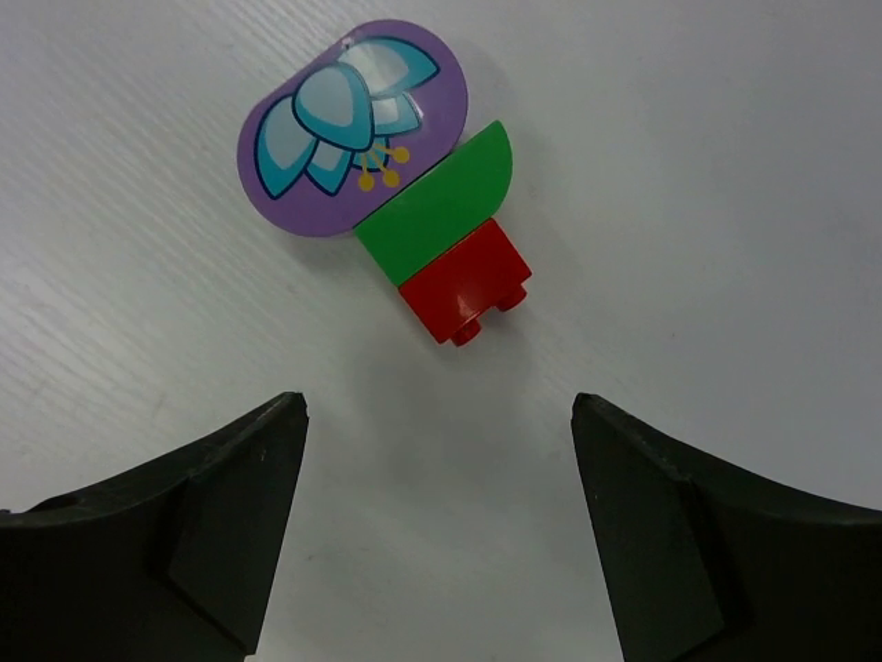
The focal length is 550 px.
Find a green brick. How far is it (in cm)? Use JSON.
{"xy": [463, 189], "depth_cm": 13.9}
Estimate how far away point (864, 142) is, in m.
0.179
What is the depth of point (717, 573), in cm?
7.1
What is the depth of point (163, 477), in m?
0.087
